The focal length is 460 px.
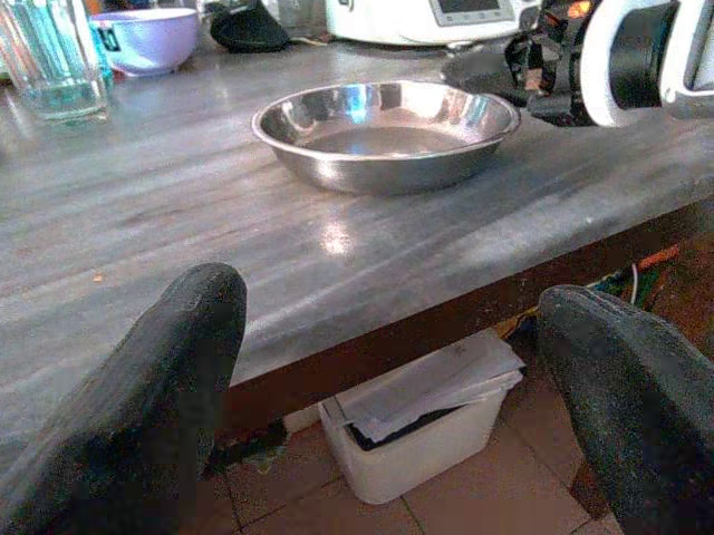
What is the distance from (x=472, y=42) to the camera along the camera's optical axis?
22.47 inches

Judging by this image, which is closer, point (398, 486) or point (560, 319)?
point (560, 319)

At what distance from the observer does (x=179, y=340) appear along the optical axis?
69mm

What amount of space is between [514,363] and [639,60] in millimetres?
592

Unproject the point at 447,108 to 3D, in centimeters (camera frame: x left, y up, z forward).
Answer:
(-5.7, 10.5, 30.4)

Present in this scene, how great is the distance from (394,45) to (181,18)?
0.267 m

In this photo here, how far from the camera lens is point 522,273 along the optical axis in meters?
0.200

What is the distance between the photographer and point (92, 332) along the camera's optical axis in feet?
0.552

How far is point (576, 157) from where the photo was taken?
27.8 centimetres

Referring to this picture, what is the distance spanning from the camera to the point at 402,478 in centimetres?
78.3

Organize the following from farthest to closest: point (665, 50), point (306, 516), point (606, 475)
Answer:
1. point (306, 516)
2. point (665, 50)
3. point (606, 475)

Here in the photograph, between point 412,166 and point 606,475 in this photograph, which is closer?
point 606,475

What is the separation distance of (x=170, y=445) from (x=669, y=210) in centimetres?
25.9

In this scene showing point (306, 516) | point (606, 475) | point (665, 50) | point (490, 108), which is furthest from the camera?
point (306, 516)

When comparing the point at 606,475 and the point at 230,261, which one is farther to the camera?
the point at 230,261

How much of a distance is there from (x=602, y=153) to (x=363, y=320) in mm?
205

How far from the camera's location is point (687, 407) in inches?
2.38

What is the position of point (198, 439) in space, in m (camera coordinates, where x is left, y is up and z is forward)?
(0.027, -0.029, 0.074)

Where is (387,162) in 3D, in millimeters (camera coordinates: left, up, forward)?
(-12, 50, 220)

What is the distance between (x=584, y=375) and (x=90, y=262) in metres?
0.208

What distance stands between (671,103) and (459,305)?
0.129 m

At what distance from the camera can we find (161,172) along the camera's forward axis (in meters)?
0.290

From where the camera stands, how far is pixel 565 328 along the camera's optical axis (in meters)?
0.091
